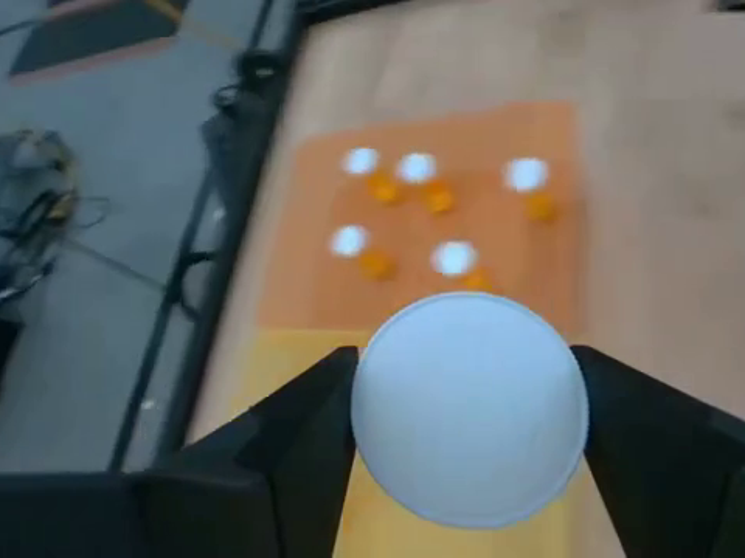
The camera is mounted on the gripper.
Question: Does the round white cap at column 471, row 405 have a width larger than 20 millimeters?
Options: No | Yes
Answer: Yes

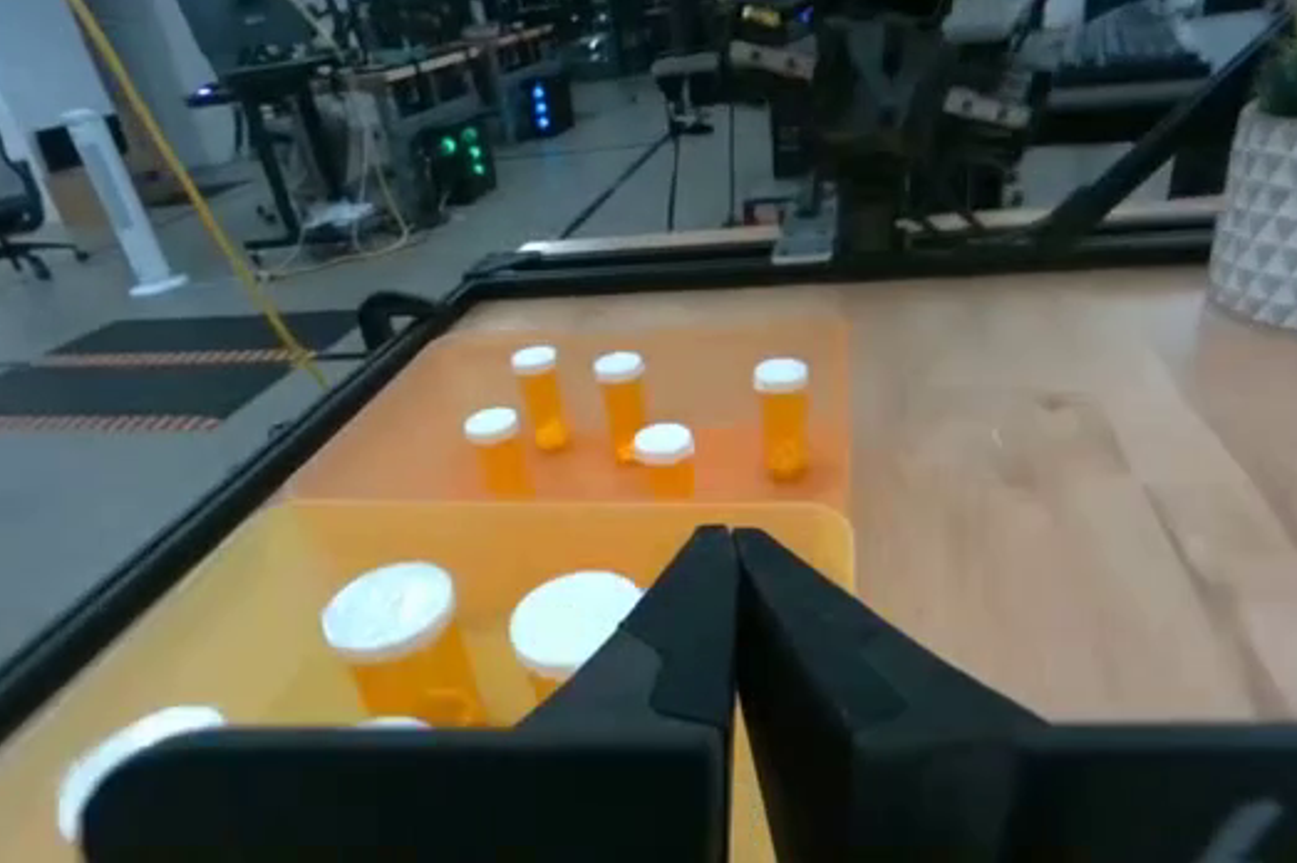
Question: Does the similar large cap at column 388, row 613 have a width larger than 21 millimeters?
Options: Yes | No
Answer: Yes

